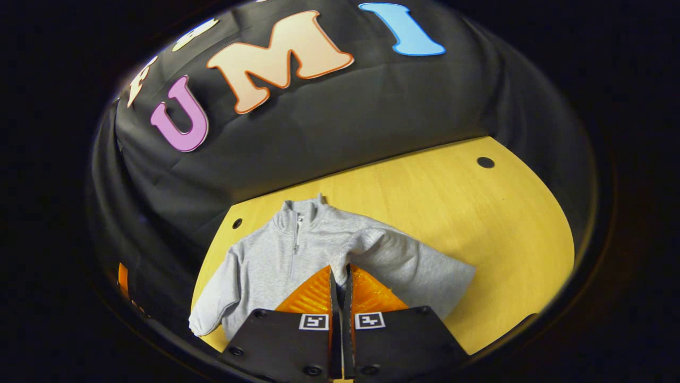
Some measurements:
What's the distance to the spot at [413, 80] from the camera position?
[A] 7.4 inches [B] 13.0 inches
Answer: [B] 13.0 inches
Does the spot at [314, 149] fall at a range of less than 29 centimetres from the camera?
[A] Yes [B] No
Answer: [B] No
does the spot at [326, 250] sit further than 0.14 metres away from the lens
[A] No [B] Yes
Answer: [B] Yes
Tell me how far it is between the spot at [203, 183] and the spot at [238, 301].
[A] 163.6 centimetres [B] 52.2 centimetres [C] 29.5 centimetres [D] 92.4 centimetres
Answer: [B] 52.2 centimetres
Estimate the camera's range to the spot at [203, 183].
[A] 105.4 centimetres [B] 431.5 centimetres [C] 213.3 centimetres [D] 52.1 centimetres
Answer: [D] 52.1 centimetres
